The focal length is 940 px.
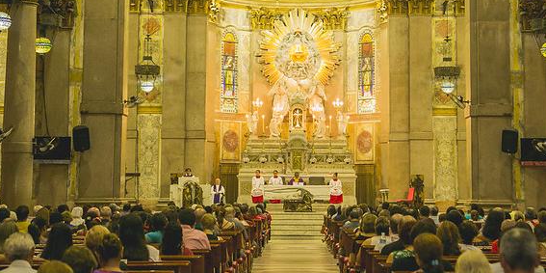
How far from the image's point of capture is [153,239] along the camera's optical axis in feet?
46.0

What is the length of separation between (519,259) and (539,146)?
61.8 feet

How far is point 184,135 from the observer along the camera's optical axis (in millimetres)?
36427

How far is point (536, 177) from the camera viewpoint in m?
25.1

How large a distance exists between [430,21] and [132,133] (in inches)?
482

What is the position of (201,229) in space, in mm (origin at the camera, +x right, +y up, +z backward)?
(-1325, -1722, -17622)

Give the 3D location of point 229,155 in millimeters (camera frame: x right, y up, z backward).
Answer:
(-2075, -922, -45243)

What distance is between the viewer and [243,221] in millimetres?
23518

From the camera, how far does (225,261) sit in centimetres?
1763

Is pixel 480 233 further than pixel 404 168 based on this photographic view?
No

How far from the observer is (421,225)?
412 inches

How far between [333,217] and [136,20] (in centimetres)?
1316

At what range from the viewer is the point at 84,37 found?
80.2ft

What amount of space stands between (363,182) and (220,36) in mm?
9864

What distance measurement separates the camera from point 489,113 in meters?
25.1

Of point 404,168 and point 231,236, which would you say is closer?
point 231,236

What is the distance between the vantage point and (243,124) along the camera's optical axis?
46.4 metres

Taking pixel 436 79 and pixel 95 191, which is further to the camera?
pixel 436 79

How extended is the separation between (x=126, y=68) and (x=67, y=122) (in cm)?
272

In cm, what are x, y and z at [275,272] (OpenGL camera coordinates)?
(7, -315, -2186)

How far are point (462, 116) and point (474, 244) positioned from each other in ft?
71.5

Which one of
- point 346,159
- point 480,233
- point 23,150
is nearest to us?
point 480,233

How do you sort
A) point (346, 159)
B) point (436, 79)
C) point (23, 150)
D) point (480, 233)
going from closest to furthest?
point (480, 233)
point (23, 150)
point (436, 79)
point (346, 159)
